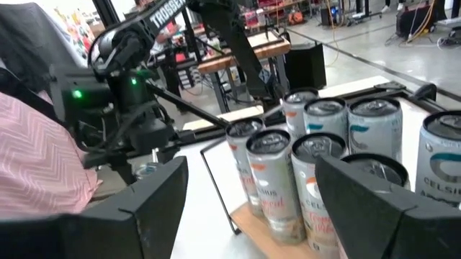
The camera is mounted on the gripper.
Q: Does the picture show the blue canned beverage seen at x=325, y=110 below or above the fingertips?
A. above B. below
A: A
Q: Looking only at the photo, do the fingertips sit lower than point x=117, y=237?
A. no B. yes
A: A
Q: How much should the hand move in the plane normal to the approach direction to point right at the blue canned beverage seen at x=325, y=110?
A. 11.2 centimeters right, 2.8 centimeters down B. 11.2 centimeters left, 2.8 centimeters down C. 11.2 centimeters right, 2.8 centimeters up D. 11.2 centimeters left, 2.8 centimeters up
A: A
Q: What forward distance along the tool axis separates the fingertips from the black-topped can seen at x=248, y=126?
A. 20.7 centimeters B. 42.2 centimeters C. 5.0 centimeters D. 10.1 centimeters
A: A
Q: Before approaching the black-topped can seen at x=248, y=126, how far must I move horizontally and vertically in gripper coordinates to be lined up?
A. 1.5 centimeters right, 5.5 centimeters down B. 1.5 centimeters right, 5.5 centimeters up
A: A
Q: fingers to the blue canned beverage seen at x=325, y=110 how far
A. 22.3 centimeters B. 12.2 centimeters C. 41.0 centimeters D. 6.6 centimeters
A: A
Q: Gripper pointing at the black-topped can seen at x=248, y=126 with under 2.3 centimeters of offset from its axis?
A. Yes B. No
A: B
